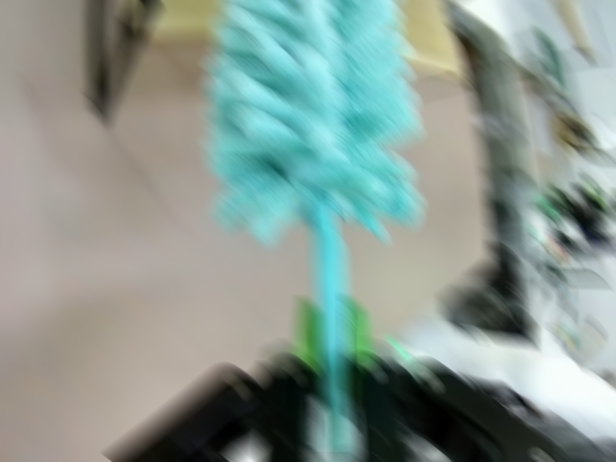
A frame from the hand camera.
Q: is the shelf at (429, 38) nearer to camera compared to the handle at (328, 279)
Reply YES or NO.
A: NO
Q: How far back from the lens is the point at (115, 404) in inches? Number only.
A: 11.3
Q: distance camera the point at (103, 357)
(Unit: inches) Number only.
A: 11.2
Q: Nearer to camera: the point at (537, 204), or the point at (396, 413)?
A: point at (396, 413)
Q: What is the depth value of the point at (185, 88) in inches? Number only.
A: 13.2
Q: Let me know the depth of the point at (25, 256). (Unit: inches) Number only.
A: 9.4
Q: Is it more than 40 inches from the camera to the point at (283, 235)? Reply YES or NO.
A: NO
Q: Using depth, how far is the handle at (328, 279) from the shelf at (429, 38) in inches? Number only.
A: 14.2
